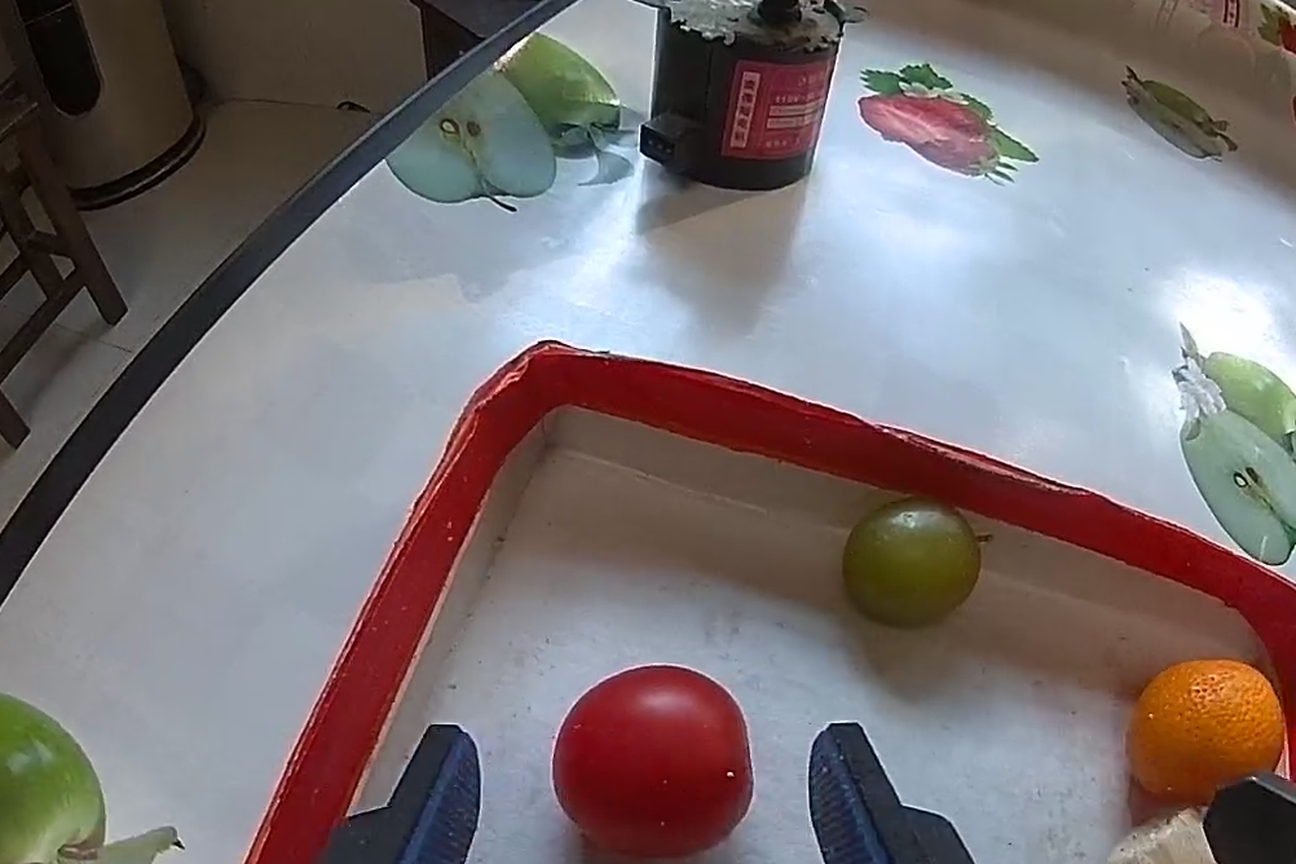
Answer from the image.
Prompt: If the image were rotated 180 degrees, which side of the red tomato at (649, 753) would the green fruit at (915, 560) be on, left or right?
Response: left

Prompt: To push the green fruit at (915, 560) off the nearer of the photo's left and right edges, which side of it do I poke, right or left?
Response: left

Prompt: In a top-to-bottom list of what's in the photo, would the green fruit at (915, 560) be placed ahead of the red tomato at (649, 753)?
Response: yes

